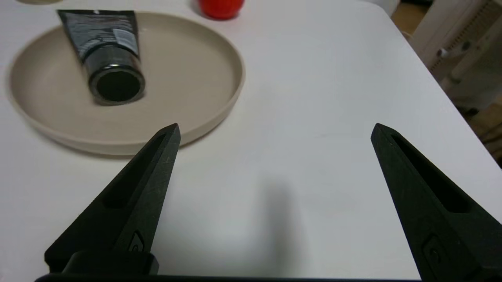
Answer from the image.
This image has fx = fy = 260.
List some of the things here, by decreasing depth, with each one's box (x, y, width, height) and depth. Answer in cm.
1. beige plate: [9, 13, 236, 142]; 29.5 cm
2. black squeeze tube: [58, 10, 87, 95]; 22.0 cm

